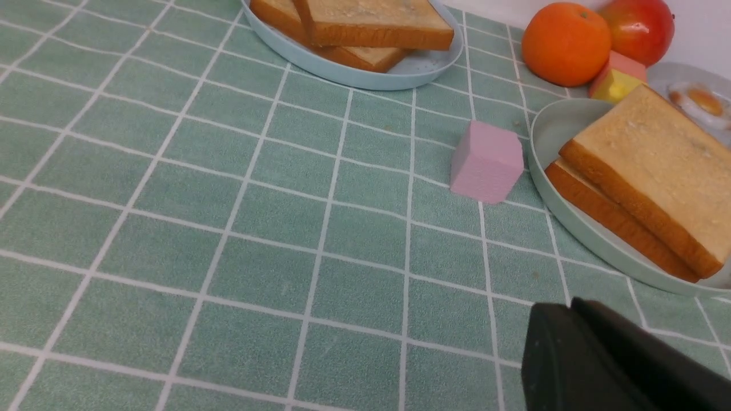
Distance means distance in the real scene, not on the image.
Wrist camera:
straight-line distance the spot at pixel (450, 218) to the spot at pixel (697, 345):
6.0 inches.
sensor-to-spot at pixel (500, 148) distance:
12.3 inches.
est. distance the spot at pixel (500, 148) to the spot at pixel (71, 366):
9.6 inches.
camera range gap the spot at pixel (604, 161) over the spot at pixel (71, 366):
5.4 inches.
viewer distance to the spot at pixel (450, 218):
11.9 inches.
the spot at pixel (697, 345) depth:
11.3 inches.
